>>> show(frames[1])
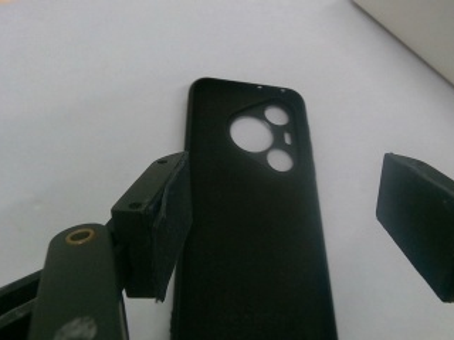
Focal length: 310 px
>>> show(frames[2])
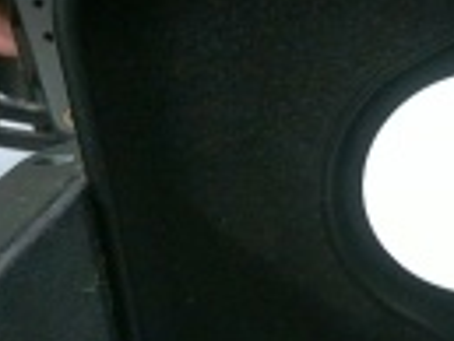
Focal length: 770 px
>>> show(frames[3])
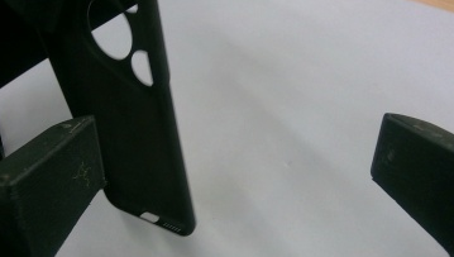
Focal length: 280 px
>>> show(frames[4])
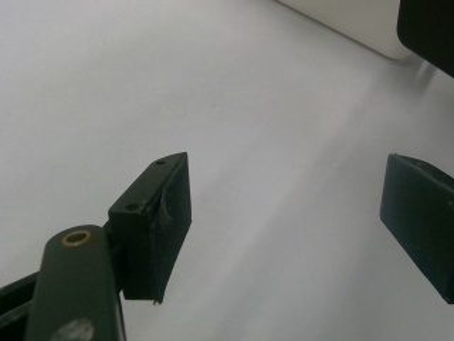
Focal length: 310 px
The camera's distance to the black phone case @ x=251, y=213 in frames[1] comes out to 174 mm.
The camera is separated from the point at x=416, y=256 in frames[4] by 84 mm.
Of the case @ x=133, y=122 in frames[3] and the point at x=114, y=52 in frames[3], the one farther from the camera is the point at x=114, y=52 in frames[3].
